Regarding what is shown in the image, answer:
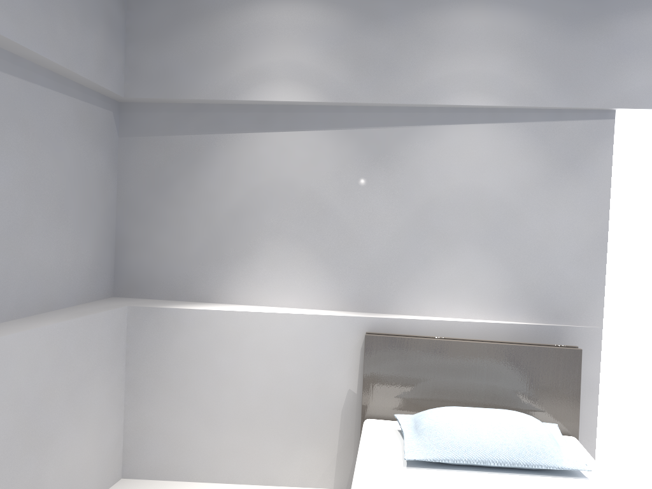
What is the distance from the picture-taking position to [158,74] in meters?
3.03

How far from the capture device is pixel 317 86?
295 cm

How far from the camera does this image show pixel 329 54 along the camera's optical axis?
2.94m

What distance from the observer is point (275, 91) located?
2.97m

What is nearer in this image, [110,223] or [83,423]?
[83,423]

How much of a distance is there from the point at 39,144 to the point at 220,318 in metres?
1.17

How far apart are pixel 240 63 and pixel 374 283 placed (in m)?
1.36

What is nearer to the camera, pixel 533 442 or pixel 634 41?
pixel 533 442

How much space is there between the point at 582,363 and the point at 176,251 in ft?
7.31

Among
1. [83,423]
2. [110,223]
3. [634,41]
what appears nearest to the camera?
[83,423]

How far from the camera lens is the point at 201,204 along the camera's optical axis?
123 inches

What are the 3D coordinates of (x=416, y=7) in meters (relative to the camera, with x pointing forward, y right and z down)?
(2.89, 0.46, -1.21)

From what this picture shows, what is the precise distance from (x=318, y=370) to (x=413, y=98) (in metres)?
1.48

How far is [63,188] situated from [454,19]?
82.7 inches

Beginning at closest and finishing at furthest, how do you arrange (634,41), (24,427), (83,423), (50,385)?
(24,427)
(50,385)
(83,423)
(634,41)

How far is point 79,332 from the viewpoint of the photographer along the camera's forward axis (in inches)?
98.8

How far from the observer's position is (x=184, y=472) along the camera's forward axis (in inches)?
115

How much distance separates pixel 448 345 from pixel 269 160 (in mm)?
1350

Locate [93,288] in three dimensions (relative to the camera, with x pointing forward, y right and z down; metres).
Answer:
(2.99, -1.23, 0.23)

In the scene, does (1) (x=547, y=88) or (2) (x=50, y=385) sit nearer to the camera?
(2) (x=50, y=385)

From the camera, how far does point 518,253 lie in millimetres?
2913

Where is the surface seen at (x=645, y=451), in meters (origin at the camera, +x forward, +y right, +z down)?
(3.63, 2.05, 1.33)

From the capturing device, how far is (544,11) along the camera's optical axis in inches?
111
